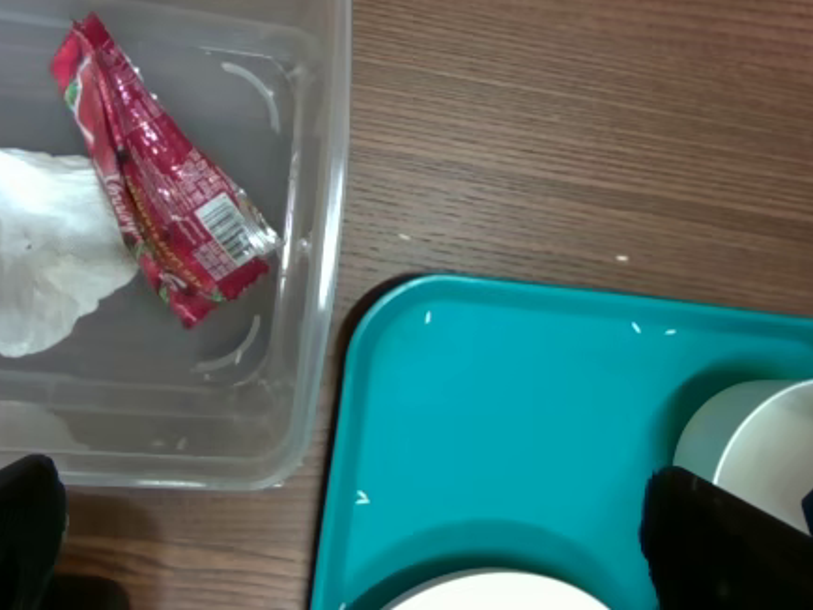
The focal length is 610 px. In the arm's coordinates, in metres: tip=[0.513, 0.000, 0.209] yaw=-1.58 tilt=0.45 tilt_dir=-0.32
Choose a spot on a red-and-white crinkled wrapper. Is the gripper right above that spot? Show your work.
Red-and-white crinkled wrapper: at (200, 238)
Going straight down, the gripper lands at: (304, 367)
Gap right in the image ≈ -0.042 m
Gap up in the image ≈ 0.046 m
Image right, in the arm's axes = (cos(yaw), sin(yaw)) = (cos(-1.58), sin(-1.58)) = (-0.009, -1.000)
Image up, in the arm's axes = (-sin(yaw), cos(yaw)) = (1.000, -0.009)
Move = gap right × image right + gap up × image up = -0.042 × (-0.009, -1.000) + 0.046 × (1.000, -0.009) = (0.046, 0.042) m
New position = tip + move = (0.513, 0.000) + (0.046, 0.042) = (0.559, 0.042) m
Distance to move = √(0.046² + 0.042²) = 0.062 m
Lined up (within 0.02 m)? 0.062 ≥ 0.02, so no
